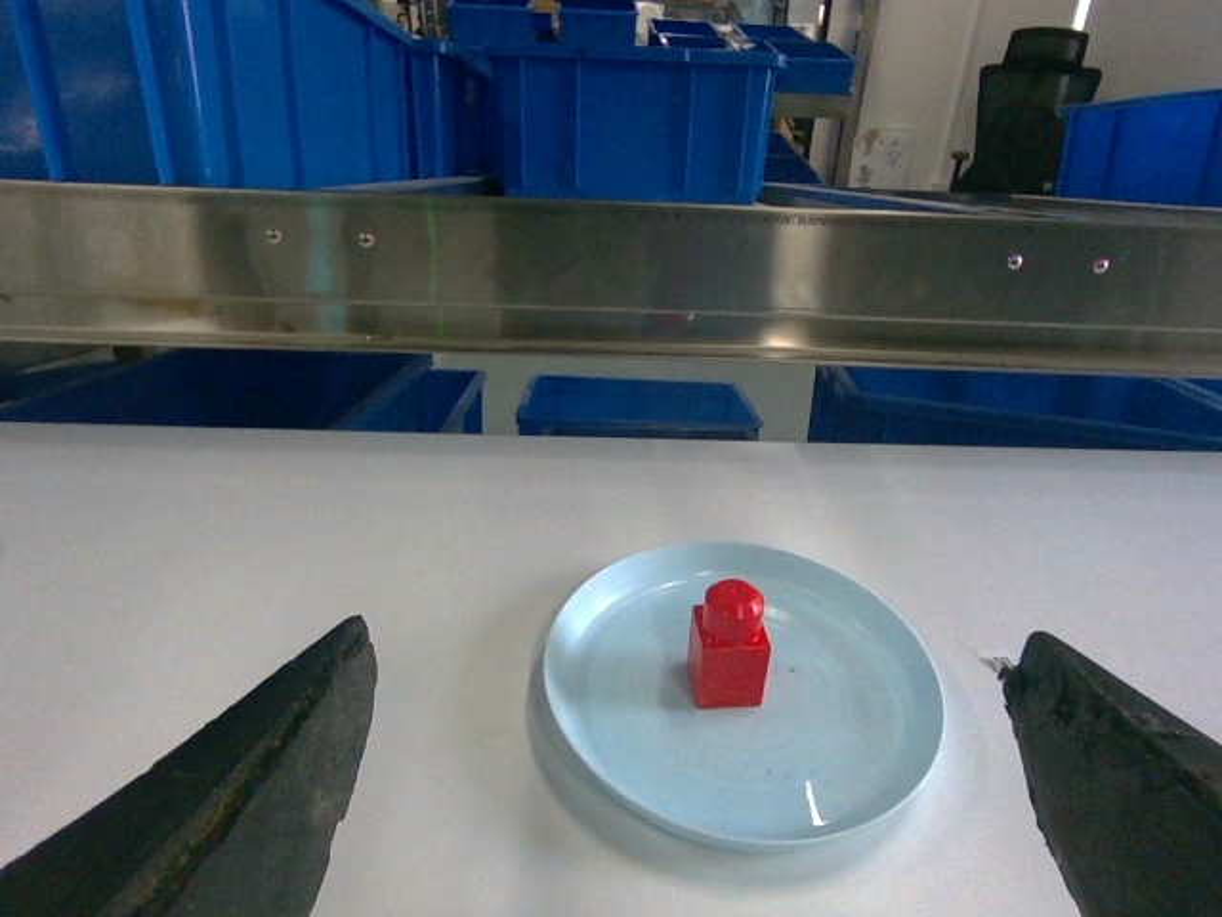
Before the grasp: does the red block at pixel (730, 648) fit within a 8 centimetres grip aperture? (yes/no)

yes

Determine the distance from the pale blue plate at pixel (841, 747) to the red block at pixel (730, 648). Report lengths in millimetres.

65 millimetres

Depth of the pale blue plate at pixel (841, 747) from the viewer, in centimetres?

33.6 centimetres

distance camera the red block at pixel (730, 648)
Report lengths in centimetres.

33.6 centimetres

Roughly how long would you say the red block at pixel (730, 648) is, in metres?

0.059 metres

